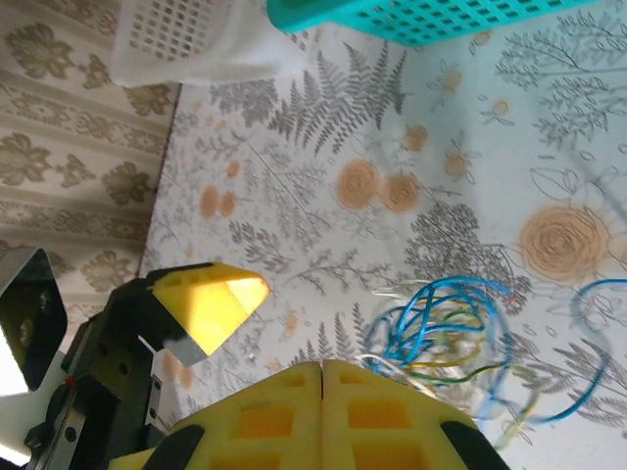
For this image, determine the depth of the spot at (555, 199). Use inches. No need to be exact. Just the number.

8

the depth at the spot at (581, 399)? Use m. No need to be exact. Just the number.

0.19

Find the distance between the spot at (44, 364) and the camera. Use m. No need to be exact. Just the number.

0.15

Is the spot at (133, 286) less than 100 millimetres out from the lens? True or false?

false

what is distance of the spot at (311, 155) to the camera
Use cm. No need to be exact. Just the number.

34

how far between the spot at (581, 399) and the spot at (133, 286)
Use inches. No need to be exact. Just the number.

10

